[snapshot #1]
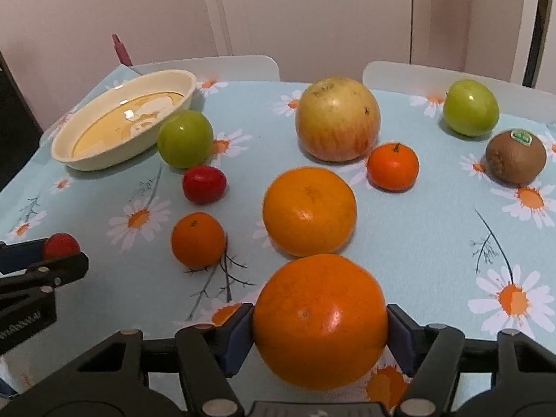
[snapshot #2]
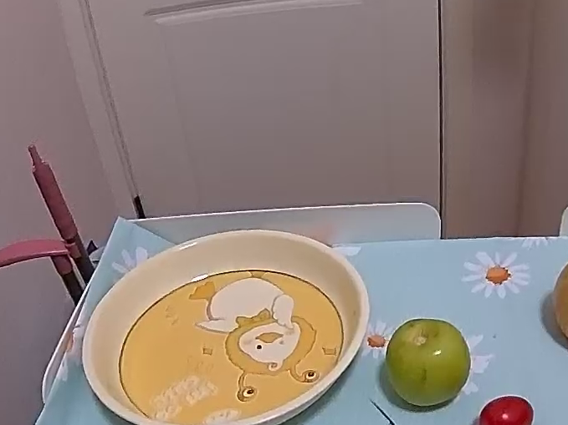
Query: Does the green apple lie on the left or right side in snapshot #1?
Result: right
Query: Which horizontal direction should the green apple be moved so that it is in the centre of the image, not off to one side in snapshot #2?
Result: left
